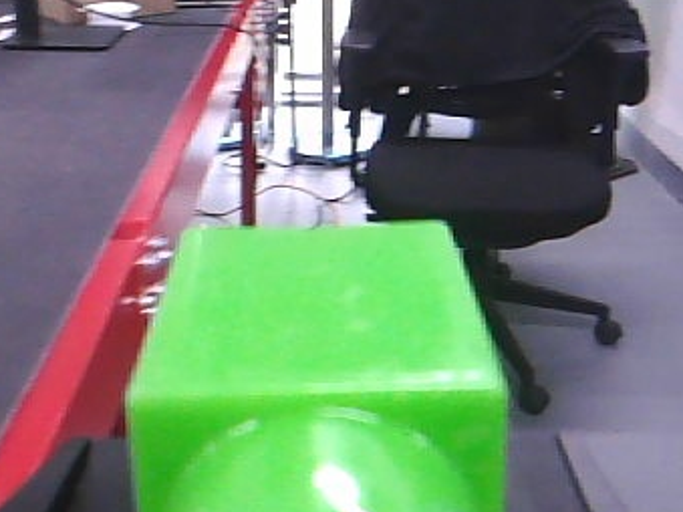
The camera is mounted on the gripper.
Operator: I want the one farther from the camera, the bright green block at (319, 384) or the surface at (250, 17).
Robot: the surface at (250, 17)
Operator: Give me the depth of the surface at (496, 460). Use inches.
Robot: 3.5 in
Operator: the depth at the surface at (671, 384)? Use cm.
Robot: 214.2 cm
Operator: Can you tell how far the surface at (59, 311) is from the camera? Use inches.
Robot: 29.5 in
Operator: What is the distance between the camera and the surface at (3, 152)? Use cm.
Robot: 111.1 cm
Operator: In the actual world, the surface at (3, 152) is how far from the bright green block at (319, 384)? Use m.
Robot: 1.099 m
